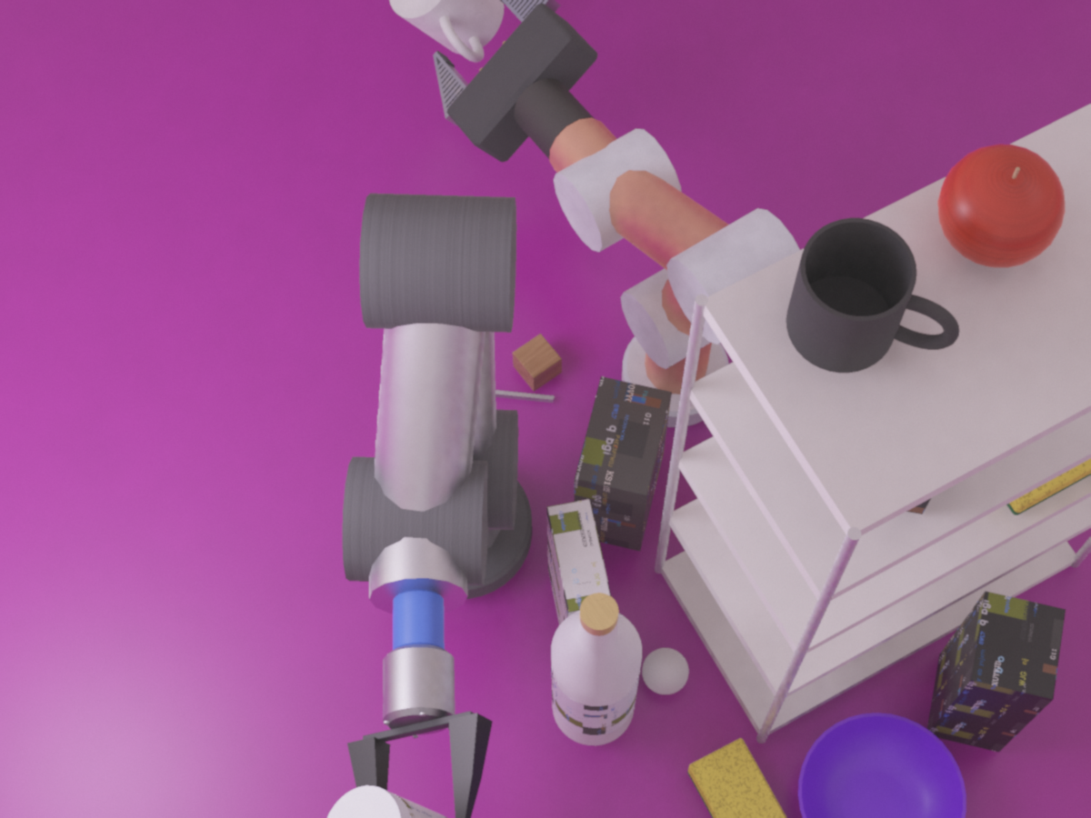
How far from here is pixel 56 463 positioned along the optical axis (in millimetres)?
1765

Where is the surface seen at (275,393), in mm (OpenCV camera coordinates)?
(-270, -16, 1792)

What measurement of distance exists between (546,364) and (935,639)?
1.494 ft

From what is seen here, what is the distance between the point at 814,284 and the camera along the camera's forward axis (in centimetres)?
118.7

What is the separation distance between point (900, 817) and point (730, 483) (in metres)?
0.398

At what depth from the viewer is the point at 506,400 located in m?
1.787

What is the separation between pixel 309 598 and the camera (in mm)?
1708

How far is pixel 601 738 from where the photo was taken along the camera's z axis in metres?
1.626

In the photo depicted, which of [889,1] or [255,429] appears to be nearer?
[255,429]

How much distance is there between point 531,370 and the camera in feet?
5.779

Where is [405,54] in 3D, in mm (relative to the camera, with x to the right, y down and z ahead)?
(-152, -386, 1950)

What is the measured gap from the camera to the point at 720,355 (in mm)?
1766

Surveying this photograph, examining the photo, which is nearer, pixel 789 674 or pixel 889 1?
pixel 789 674

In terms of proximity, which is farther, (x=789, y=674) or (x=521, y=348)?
(x=521, y=348)

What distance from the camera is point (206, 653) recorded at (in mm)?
1688

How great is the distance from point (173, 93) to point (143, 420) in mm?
383

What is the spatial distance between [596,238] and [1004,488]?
1.562ft

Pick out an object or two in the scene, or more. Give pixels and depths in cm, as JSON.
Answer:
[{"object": "box", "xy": [996, 672], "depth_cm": 146.9}]
